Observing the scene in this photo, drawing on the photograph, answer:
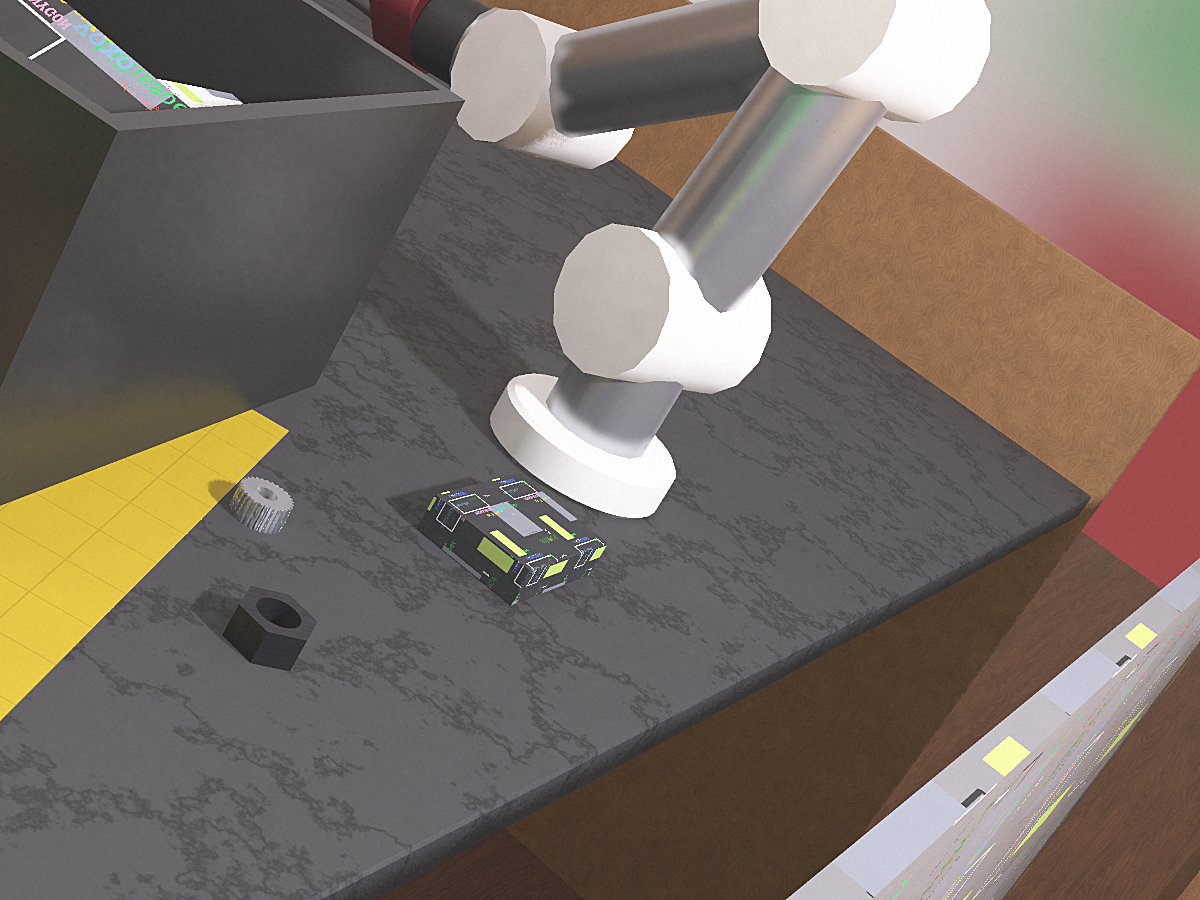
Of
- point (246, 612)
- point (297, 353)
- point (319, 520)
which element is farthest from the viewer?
point (297, 353)

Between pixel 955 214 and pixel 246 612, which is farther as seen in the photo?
pixel 955 214

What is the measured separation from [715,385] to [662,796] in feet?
3.695

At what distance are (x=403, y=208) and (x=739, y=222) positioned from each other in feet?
0.739

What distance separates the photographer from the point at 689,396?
165.9 centimetres

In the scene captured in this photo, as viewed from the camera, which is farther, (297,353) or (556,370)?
(556,370)

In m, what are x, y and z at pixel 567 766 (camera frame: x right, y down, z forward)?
(-0.017, 0.170, 1.010)

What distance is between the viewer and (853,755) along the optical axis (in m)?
2.246

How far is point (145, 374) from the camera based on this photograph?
1.005 metres

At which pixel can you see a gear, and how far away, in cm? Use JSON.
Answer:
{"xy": [261, 505], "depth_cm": 104.8}

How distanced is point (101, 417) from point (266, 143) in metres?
0.168

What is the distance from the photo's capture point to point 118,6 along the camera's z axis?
123.9 cm

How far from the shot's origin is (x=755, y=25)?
127.0cm

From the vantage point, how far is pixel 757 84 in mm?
1256

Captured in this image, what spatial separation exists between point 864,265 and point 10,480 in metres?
1.400

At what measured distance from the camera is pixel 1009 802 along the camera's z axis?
1.017 meters

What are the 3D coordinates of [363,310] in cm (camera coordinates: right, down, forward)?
(-18.0, -10.6, 143.2)

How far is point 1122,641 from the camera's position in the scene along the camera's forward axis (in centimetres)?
111.7
